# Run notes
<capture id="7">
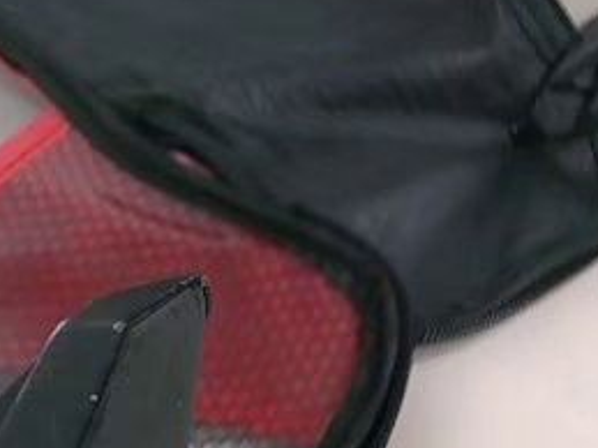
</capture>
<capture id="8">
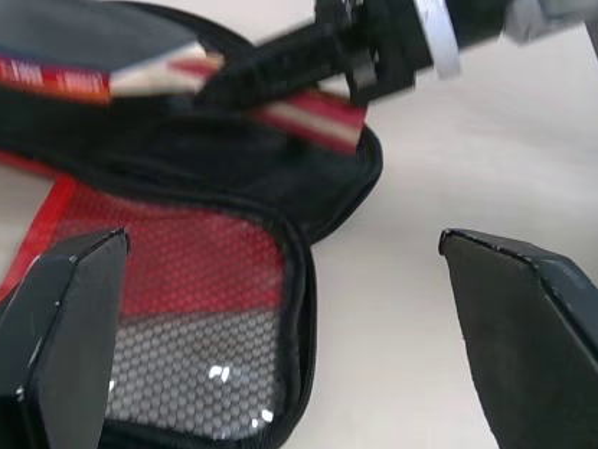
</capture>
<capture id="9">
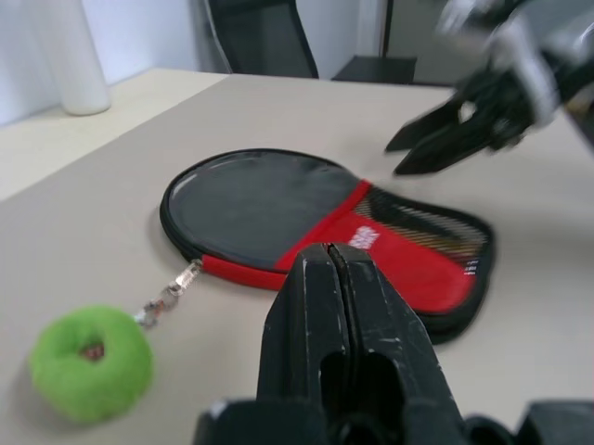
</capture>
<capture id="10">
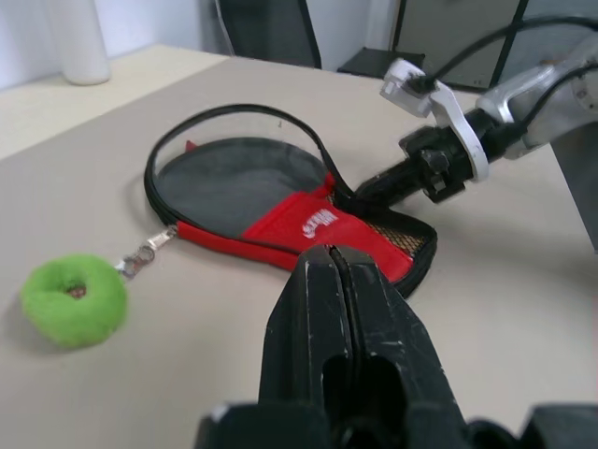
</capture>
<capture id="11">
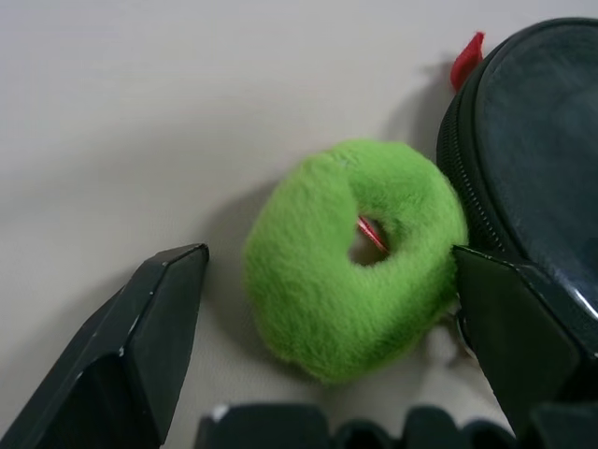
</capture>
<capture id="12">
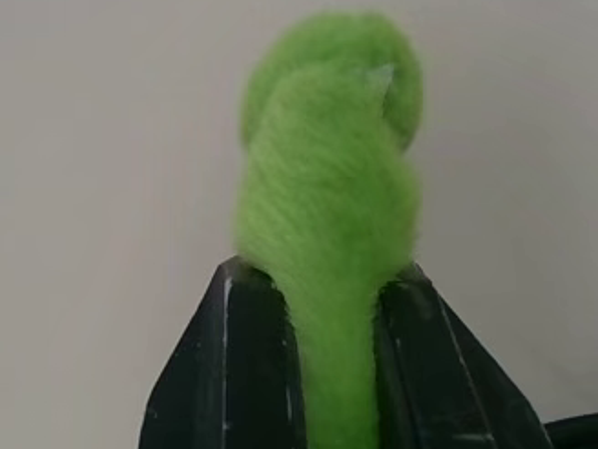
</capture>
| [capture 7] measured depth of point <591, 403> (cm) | 21.5 |
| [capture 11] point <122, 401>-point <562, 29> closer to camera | point <122, 401> |
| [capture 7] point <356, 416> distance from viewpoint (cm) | 20.1 |
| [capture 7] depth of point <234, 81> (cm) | 28.7 |
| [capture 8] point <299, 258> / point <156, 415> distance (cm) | 9.1 |
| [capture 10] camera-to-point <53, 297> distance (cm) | 21.9 |
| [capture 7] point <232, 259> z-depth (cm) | 22.6 |
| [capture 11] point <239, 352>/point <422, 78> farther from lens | point <422, 78> |
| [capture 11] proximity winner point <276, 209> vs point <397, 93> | point <276, 209> |
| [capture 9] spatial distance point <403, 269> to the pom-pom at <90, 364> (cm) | 19.5 |
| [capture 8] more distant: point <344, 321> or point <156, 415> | point <344, 321> |
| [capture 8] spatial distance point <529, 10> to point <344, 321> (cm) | 13.9 |
